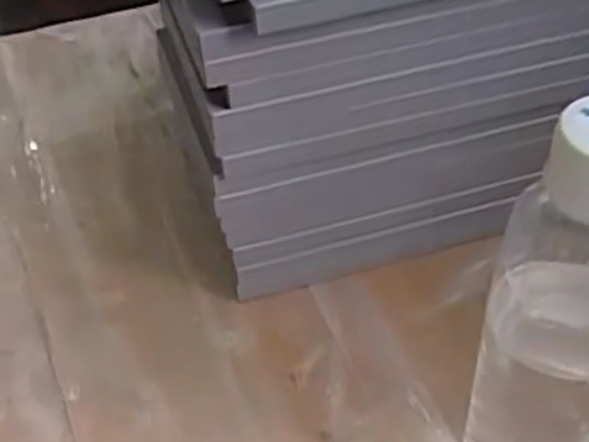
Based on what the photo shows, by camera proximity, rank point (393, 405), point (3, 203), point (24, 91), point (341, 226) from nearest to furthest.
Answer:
point (393, 405) → point (341, 226) → point (3, 203) → point (24, 91)

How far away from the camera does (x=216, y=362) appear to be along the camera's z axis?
0.41 metres

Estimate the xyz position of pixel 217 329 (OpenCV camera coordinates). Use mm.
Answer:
(-38, 54, 421)

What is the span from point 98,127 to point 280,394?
0.746ft

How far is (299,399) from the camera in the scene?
0.39 metres

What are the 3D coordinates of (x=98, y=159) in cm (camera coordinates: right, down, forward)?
(-11.8, -3.7, 51.9)

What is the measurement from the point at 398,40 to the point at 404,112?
1.55 inches

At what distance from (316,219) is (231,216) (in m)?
0.04

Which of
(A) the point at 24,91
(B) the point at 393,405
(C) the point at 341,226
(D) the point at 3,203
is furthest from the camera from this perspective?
(A) the point at 24,91

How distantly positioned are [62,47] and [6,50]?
40mm

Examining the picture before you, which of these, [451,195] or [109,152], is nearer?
[451,195]

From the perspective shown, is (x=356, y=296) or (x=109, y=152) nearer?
(x=356, y=296)

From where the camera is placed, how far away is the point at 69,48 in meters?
0.61

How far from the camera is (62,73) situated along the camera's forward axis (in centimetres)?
61.4

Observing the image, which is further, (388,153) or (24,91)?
(24,91)

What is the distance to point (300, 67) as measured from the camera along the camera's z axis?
1.125ft

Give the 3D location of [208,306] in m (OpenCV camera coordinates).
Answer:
(-0.044, 0.044, 0.433)

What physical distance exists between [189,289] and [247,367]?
0.06 meters

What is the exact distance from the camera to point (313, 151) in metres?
0.38

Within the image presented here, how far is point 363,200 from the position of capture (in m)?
0.41

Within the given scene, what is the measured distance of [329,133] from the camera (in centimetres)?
37.3

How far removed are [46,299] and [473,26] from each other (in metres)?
0.25

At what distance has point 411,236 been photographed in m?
0.44
